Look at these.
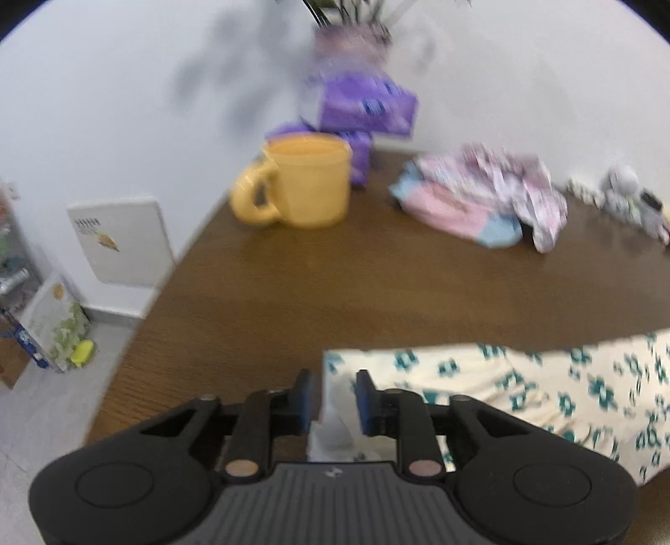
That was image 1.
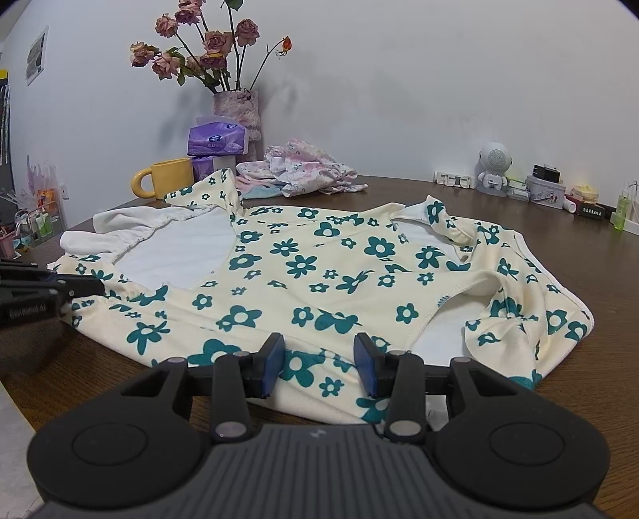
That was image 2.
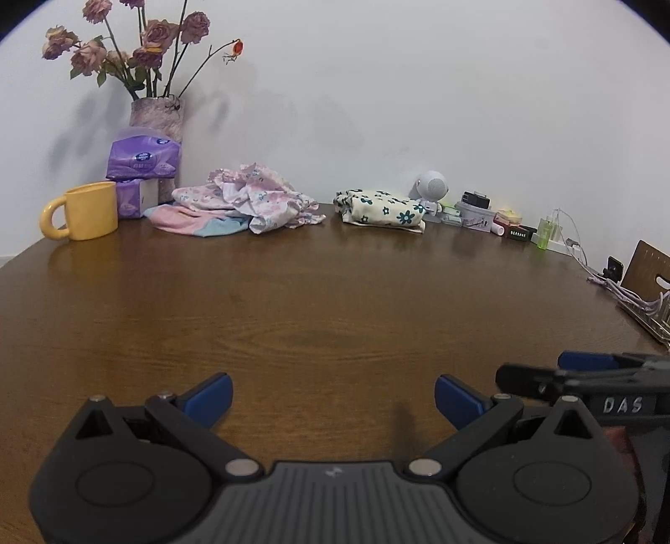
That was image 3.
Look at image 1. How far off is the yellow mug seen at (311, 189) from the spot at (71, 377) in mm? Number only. 1349
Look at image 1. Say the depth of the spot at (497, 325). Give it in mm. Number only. 239
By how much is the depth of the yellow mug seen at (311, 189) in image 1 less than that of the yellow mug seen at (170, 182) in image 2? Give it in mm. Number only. 254
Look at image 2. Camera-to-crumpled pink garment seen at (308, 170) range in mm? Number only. 526
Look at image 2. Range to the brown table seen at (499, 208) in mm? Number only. 512
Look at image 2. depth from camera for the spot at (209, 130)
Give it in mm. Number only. 611
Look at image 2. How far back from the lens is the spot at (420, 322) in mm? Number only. 185
